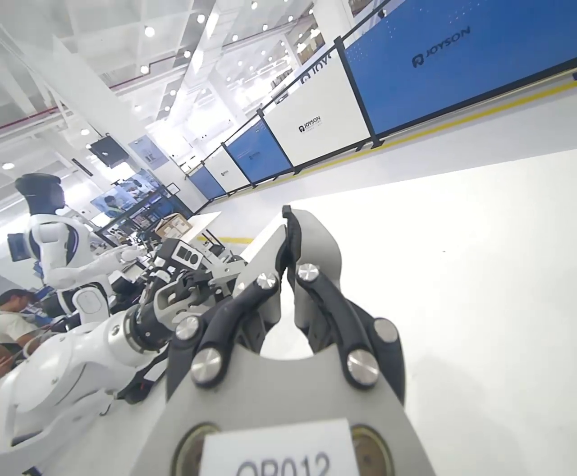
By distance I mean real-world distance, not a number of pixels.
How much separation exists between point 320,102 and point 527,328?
2.71 metres

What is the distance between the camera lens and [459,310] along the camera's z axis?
23.8 cm

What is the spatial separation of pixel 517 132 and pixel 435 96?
78.7 cm

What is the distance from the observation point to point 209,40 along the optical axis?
17.576 ft

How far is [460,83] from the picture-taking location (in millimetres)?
1704

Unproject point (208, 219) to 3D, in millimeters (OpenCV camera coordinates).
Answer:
(-658, -67, 1622)

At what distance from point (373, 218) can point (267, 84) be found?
7694 mm

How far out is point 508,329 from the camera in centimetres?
20.4

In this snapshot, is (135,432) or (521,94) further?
(521,94)

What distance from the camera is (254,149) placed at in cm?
351.1

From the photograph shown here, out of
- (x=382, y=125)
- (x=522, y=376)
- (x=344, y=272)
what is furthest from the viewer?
(x=382, y=125)

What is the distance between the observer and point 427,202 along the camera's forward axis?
0.40 m

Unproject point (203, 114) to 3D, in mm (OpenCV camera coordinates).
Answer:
(-2613, -3419, 6049)

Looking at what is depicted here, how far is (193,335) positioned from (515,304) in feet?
1.02

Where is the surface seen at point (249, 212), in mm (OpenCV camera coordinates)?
(-645, -243, 3176)

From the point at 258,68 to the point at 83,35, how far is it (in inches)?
161.41

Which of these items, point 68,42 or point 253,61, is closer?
point 68,42

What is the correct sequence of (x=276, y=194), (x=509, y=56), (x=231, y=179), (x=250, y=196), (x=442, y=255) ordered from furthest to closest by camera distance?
1. (x=231, y=179)
2. (x=250, y=196)
3. (x=276, y=194)
4. (x=509, y=56)
5. (x=442, y=255)

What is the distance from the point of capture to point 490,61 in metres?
1.53

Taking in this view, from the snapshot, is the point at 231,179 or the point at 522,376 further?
the point at 231,179

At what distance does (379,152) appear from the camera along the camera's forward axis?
7.186 feet

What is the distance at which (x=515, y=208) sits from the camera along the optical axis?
29.2cm

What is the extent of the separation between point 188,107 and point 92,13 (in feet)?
7.79
